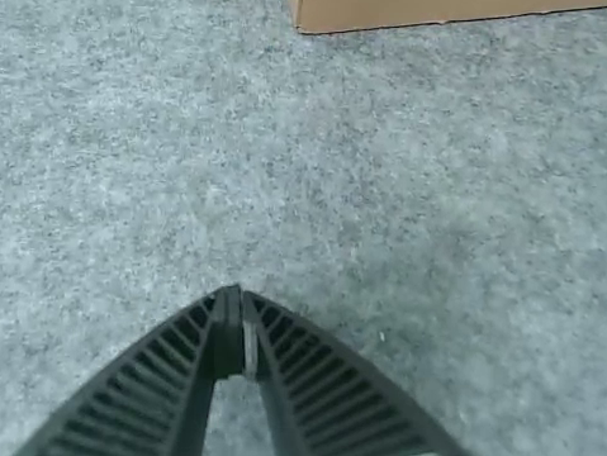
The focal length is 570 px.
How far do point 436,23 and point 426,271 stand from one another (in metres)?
0.125

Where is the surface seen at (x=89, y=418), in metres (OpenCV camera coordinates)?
(-0.032, 0.029, 0.087)

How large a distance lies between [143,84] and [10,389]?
0.123 m

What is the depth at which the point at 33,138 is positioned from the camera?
0.208 meters

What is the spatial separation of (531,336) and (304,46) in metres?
0.146

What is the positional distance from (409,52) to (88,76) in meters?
0.137

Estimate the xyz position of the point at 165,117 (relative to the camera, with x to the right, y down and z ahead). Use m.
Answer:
(-0.054, -0.043, 0.220)

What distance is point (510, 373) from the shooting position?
0.189 meters

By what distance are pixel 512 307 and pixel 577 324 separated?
22 mm

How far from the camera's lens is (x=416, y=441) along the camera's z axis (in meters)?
0.083

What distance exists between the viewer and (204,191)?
0.206 m

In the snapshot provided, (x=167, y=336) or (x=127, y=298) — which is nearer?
(x=167, y=336)

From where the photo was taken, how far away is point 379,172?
0.219 metres

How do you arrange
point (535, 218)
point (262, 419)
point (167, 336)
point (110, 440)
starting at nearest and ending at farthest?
point (110, 440) → point (167, 336) → point (262, 419) → point (535, 218)

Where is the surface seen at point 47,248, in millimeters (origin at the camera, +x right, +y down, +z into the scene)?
(-86, 7, 189)

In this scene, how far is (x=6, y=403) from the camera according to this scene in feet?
0.544

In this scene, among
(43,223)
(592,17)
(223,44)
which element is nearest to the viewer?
(43,223)

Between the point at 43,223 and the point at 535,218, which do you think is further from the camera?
the point at 535,218

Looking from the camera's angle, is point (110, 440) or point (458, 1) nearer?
point (110, 440)

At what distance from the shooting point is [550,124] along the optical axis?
9.44 inches

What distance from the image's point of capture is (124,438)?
0.274 ft

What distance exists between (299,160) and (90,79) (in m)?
0.091

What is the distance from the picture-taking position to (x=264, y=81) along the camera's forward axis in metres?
0.234
